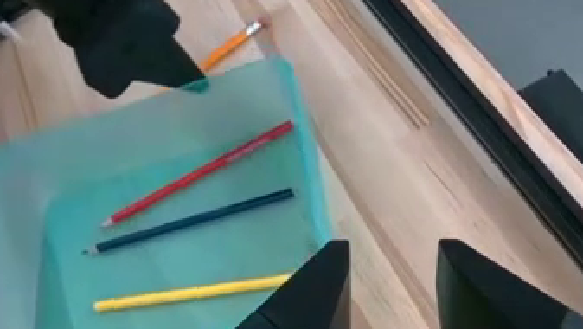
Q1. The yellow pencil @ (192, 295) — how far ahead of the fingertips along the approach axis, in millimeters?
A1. Around 246 mm.

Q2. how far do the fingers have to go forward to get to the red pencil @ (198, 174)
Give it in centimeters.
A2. Around 31.9 cm.

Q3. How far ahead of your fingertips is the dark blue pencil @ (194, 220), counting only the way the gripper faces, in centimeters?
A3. Around 29.1 cm.

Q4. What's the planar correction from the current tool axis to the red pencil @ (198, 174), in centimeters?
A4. 12.9 cm left; 10.5 cm down.

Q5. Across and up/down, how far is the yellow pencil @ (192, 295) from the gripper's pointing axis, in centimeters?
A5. 12.1 cm left; 16.9 cm down.

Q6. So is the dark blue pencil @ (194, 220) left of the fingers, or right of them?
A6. Left.

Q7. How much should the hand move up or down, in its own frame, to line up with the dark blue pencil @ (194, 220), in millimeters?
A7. 132 mm down.

